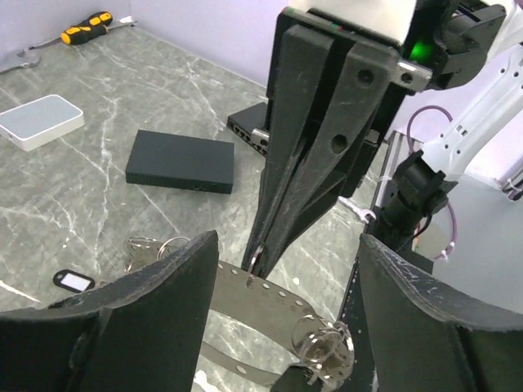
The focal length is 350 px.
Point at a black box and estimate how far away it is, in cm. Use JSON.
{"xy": [174, 161], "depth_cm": 55.4}
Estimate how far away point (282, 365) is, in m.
0.427
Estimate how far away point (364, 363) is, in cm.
45.4
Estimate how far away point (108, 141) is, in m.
0.575
